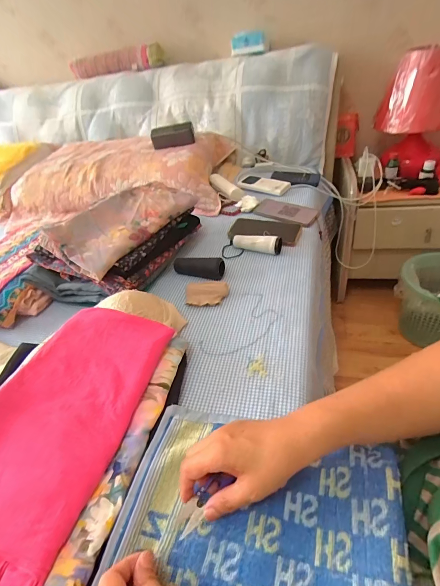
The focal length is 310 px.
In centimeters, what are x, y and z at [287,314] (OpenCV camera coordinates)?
(11.8, 3.8, 54.8)

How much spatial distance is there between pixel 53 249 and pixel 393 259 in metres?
1.044

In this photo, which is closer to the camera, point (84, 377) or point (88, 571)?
point (88, 571)

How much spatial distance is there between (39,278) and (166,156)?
20.24 inches

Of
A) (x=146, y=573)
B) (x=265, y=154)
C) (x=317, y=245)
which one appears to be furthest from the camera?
(x=265, y=154)

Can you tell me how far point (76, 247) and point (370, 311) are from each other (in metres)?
1.022

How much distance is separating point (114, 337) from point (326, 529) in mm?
339

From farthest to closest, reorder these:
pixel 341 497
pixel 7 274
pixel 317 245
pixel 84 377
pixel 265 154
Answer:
pixel 265 154, pixel 317 245, pixel 7 274, pixel 84 377, pixel 341 497

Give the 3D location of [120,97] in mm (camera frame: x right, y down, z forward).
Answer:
(-360, -709, 1138)

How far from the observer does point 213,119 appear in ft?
3.506

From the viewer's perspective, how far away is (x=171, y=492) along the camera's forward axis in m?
0.342

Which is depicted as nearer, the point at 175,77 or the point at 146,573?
the point at 146,573

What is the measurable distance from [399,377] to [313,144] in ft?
3.063

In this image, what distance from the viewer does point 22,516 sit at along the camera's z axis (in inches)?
11.82

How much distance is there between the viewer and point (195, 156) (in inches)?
35.56

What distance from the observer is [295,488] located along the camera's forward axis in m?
0.338

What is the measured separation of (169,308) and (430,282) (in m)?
0.979

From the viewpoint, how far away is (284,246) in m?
0.707

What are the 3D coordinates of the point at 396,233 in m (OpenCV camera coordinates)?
(0.578, -0.197, 1.029)

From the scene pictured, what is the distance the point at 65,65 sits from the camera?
139.0 cm

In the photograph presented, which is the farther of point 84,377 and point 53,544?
point 84,377

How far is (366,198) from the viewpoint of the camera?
1.000 metres

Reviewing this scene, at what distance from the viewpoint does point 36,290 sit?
61.2cm
